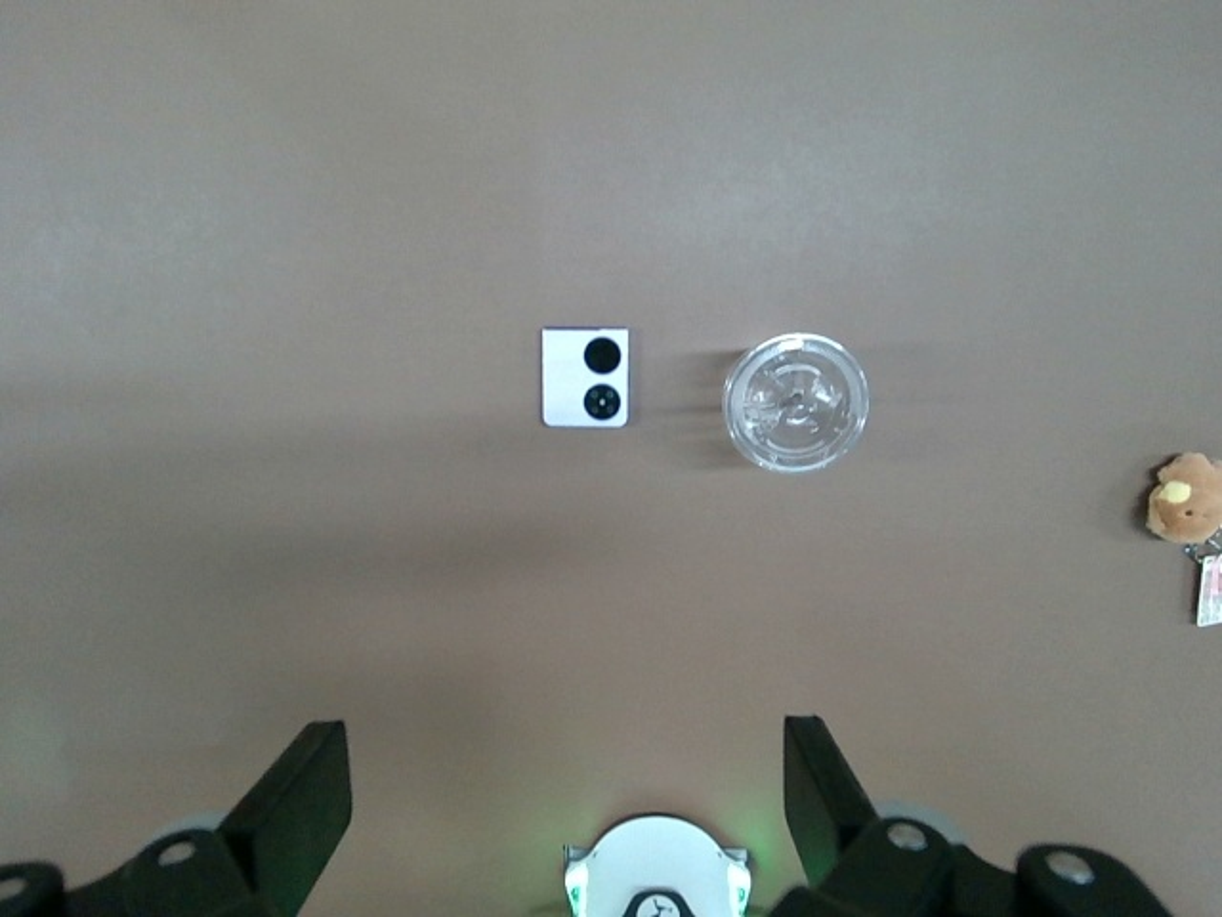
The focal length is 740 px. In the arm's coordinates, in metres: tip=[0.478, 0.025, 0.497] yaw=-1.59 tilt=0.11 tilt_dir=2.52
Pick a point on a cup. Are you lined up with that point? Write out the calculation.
Cup: pixel (795, 404)
Going straight down, the gripper lands at: (632, 412)
Offset right in the picture ≈ 0.119 m
Offset up in the picture ≈ 0.023 m
Picture right, in the arm's axes = (cos(yaw), sin(yaw)) = (cos(-1.59), sin(-1.59)) = (-0.019, -1.000)
Picture up, in the arm's axes = (-sin(yaw), cos(yaw)) = (1.000, -0.019)
Move = offset right × picture right + offset up × picture up = 0.119 × (-0.019, -1.000) + 0.023 × (1.000, -0.019) = (0.021, -0.119) m
Target = tip + move = (0.478, 0.025) + (0.021, -0.119) = (0.499, -0.094) m
Distance to move = √(0.021² + (-0.119)²) = 0.121 m
Lined up (within 0.02 m)? 0.121 ≥ 0.02, so no
